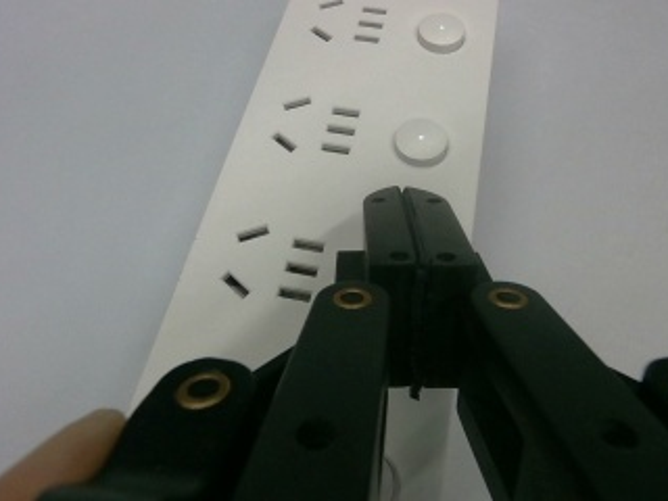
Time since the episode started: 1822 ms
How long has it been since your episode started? It has been 1822 ms since the episode started.
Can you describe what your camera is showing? A black two-fingered gripper is held over a white power strip with slotted sockets and round white buttons, on a pale grey surface.
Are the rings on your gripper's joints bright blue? No, they're brass-coloured.
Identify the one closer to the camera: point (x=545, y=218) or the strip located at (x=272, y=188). strip located at (x=272, y=188)
